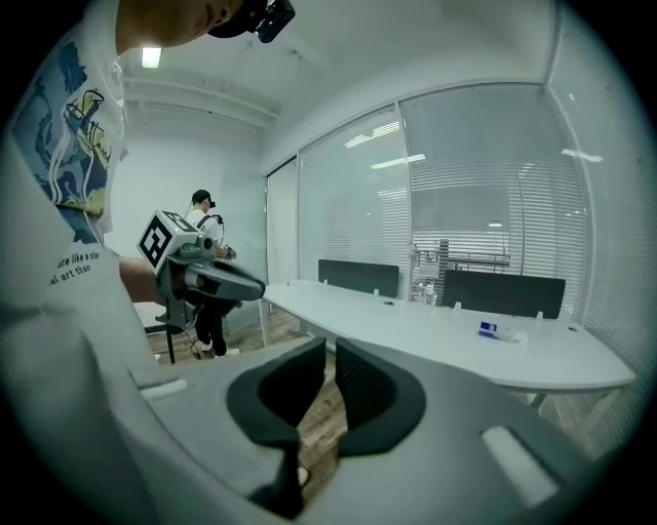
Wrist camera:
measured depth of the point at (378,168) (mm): 1088
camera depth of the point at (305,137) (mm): 1635
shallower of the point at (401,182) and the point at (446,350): point at (446,350)
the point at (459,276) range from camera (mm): 759
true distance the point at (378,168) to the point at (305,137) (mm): 1195
